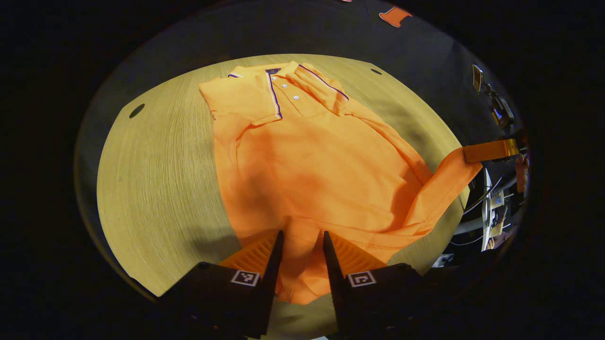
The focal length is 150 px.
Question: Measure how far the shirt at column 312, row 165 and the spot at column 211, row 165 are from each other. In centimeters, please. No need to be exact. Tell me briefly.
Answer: Estimated: 12 centimetres.

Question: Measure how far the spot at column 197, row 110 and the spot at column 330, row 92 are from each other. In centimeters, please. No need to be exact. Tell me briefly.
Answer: Estimated: 23 centimetres.

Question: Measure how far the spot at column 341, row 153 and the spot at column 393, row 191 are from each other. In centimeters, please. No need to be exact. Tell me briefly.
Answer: Estimated: 10 centimetres.

